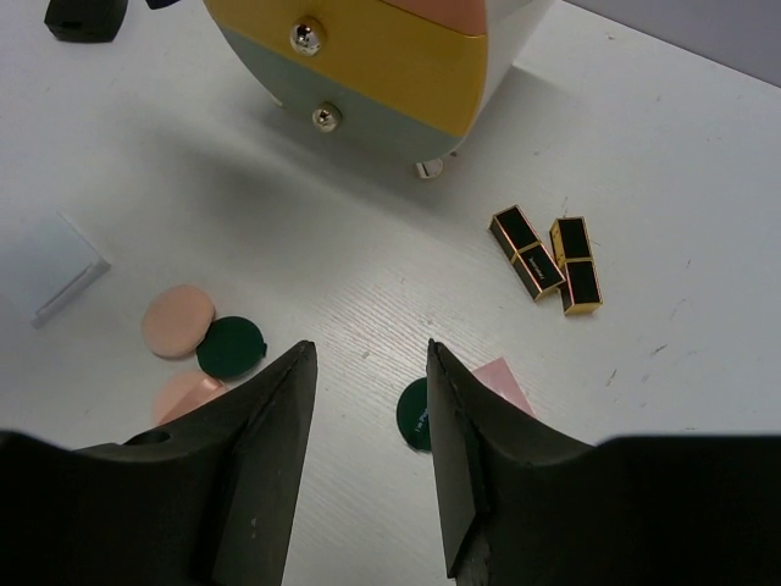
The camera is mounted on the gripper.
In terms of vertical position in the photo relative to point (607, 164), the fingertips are further down.
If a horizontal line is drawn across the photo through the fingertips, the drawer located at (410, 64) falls above it.
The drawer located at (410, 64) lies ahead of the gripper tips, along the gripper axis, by 20 cm.
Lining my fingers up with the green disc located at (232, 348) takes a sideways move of 12 cm left.
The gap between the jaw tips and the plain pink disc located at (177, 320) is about 28 cm.
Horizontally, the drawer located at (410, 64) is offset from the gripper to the right.
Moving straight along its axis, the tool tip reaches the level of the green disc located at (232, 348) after 12 cm.
